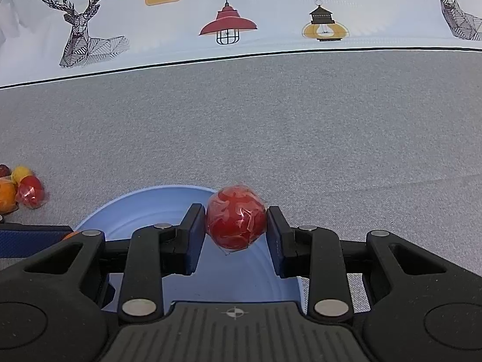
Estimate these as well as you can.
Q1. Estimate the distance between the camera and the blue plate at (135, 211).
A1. Roughly 0.263 meters

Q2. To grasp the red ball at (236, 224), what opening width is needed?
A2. Roughly 0.028 meters

